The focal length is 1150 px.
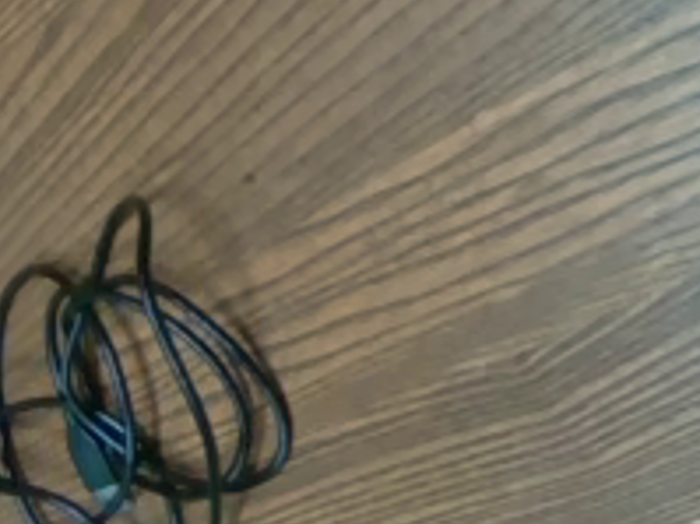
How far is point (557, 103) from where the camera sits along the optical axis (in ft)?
1.104

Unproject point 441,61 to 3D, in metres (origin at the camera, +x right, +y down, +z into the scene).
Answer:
(0.030, -0.064, 0.357)

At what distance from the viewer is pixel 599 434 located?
1.173 ft

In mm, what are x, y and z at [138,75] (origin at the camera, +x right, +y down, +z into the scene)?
(-78, -71, 435)

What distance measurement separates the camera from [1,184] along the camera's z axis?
0.496 m

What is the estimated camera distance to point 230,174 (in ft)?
1.377

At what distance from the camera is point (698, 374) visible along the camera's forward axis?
1.092ft

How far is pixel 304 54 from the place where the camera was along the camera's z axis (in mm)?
387

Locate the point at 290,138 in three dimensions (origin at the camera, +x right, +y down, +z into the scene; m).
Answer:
(-0.020, -0.043, 0.400)

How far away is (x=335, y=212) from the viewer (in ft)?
1.301

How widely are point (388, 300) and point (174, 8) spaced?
0.433 ft

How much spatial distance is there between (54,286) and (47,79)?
8.7 cm

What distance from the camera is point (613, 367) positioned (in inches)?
13.74

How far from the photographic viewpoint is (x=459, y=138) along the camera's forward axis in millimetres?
360
